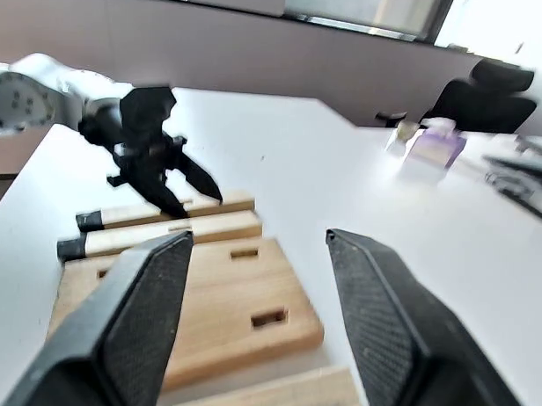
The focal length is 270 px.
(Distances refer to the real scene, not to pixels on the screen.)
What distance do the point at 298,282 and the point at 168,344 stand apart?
0.679 ft

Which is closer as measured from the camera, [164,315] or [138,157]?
[164,315]

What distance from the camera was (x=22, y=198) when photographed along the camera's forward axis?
0.377 meters

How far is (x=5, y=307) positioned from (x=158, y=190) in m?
0.183

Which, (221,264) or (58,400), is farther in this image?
(221,264)

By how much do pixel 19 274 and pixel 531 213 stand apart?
0.871 metres

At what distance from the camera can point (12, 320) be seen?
0.775 feet

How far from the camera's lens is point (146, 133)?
262mm

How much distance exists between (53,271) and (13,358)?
9.5 centimetres

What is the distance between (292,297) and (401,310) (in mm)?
211

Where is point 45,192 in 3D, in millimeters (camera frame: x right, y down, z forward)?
(-331, -16, 394)

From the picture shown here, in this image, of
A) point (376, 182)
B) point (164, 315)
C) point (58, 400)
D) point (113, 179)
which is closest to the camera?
point (58, 400)

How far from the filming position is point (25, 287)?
26.4cm

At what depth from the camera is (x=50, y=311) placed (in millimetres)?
248

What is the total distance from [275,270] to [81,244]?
22.0 cm

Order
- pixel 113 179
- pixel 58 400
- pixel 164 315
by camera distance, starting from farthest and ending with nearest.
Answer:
pixel 113 179, pixel 164 315, pixel 58 400

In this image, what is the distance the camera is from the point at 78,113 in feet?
0.933

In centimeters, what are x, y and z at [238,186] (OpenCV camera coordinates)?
(-5.9, -2.8, 47.8)

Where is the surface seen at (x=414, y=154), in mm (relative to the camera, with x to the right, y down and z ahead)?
(374, -126, 706)

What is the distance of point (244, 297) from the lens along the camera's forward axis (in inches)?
9.88

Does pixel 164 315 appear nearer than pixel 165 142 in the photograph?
Yes

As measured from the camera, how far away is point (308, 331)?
228 mm

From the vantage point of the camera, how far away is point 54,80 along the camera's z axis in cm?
28.9
